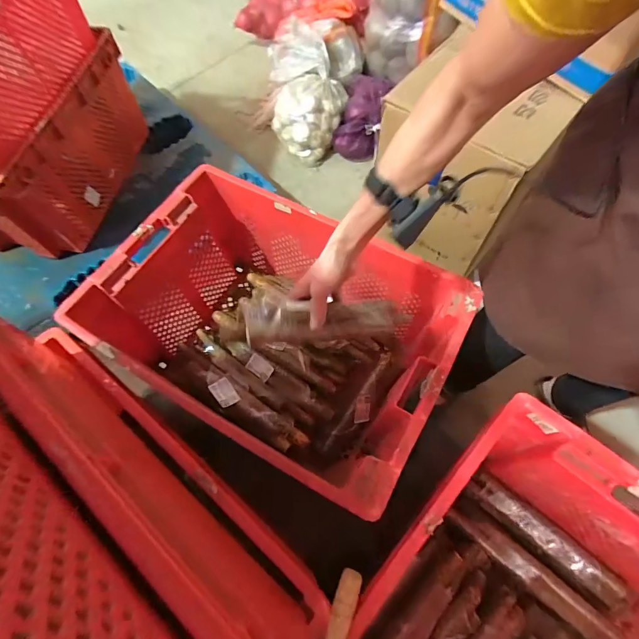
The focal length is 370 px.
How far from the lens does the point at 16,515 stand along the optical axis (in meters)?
0.197

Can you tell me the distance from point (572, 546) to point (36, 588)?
0.787 meters

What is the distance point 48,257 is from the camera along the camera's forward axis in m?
1.080

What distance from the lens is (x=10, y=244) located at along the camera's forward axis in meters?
1.086

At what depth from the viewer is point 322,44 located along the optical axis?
4.450 feet

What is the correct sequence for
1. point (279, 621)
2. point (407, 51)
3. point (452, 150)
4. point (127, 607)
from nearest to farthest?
point (127, 607) < point (452, 150) < point (279, 621) < point (407, 51)

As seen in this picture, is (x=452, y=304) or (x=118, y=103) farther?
(x=118, y=103)

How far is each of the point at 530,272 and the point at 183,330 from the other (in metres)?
0.720

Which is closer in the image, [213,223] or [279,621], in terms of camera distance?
[279,621]

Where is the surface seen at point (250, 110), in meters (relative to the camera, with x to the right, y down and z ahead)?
(-0.290, -0.873, 1.554)

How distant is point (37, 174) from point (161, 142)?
1.777ft

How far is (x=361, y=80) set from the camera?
135.3 centimetres

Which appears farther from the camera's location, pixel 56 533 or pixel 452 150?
pixel 452 150

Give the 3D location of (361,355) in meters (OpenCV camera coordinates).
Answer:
(0.096, 0.083, 0.851)

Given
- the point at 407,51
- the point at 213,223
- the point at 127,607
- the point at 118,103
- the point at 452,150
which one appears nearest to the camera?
the point at 127,607

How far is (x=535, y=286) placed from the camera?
511 millimetres

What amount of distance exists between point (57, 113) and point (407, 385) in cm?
109.1

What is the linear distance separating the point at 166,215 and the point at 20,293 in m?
0.676

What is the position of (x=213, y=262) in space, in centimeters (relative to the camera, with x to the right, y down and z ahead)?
(-25.4, -13.7, 88.7)

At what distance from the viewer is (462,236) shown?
980 millimetres

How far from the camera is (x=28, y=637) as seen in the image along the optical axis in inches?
5.58

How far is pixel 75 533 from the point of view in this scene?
22.4cm

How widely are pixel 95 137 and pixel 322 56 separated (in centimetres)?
84.5
